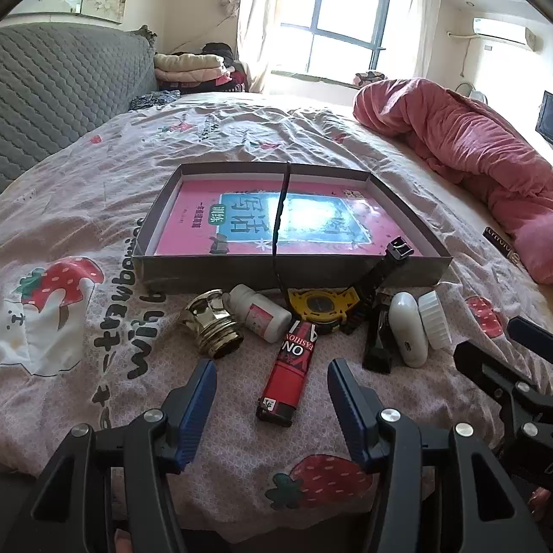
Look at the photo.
Suppose the yellow watch @ (320, 304) is dragged straight away from the white lid @ (433, 318). Which way does it move in the camera's view, left or right?
left

Which side of the gold cap @ (214, 323), left or right in the camera view, faces away from the white lid @ (433, 318)?
left

If the red lighter @ (286, 369) were in the middle of the frame, which direction, left or right, would the camera turn to put the black clip @ (379, 345) there instead?
right

